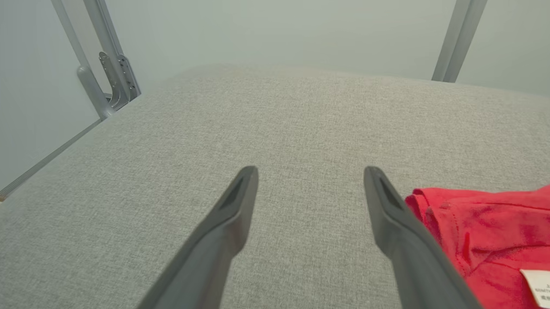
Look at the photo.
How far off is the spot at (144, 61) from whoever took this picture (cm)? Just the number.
86.3
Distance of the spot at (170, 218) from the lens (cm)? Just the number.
22.1
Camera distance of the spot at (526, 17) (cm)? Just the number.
53.7
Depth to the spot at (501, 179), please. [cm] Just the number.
22.1
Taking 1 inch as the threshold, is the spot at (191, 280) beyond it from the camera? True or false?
true
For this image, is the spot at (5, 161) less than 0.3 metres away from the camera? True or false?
false
